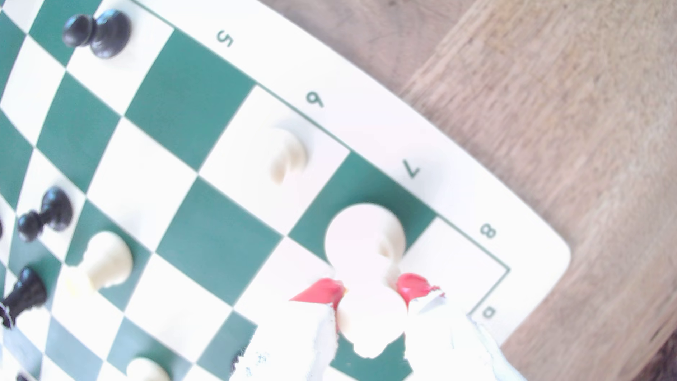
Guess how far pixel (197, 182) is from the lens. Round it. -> The camera is 14 cm from pixel (197, 182).
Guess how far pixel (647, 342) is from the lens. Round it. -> The camera is 16 cm from pixel (647, 342).
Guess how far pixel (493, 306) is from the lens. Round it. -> The camera is 15 cm from pixel (493, 306).
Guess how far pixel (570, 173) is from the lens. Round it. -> The camera is 14 cm from pixel (570, 173).
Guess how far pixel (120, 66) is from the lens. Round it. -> The camera is 13 cm from pixel (120, 66).
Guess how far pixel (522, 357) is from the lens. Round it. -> The camera is 16 cm from pixel (522, 357).
